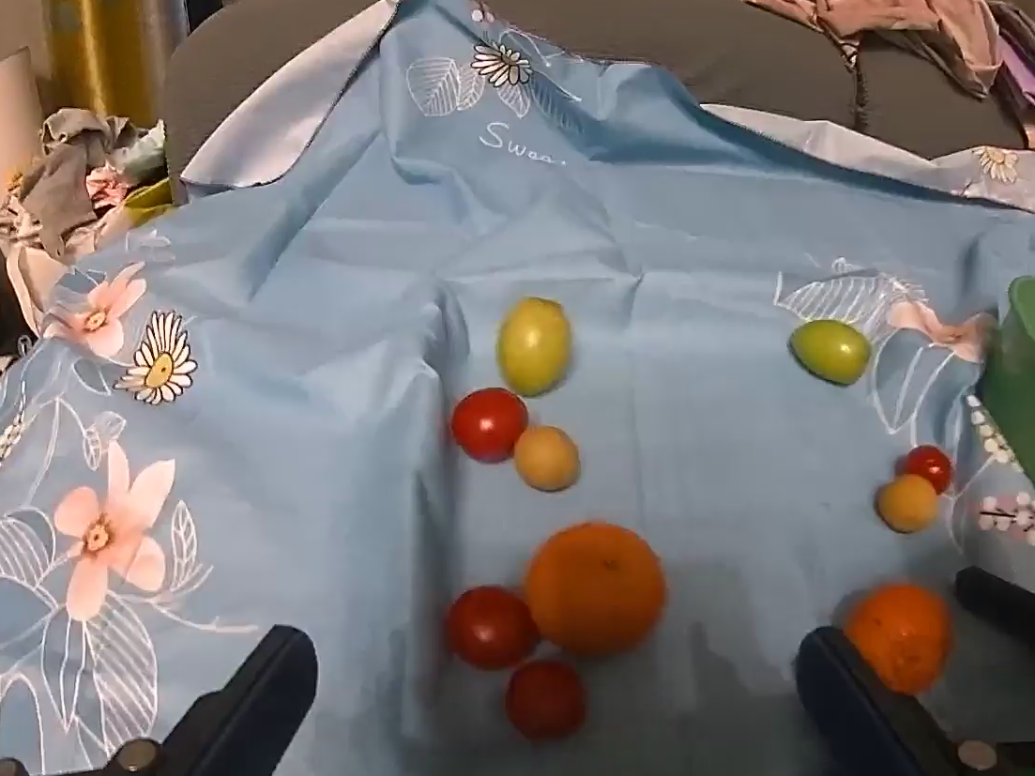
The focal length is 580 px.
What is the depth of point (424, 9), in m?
0.400
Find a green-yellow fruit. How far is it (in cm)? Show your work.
Location: (533, 344)
Endpoints: (534, 297), (534, 397)
Size in pixels = 397 - 297 = 100 px
Physical size ≈ 5.0 cm
Depth = focal length × physical size / size in pixels = 580 × 5.0 / 100 = 29.0 cm
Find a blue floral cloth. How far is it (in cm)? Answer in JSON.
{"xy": [655, 249], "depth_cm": 36.2}
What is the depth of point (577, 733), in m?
0.174
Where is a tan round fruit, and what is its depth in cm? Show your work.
Location: (547, 459)
Endpoints: (512, 458), (580, 458)
Size in pixels = 580 - 512 = 68 px
Physical size ≈ 2.7 cm
Depth = focal length × physical size / size in pixels = 580 × 2.7 / 68 = 23.0 cm
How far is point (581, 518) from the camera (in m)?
0.232
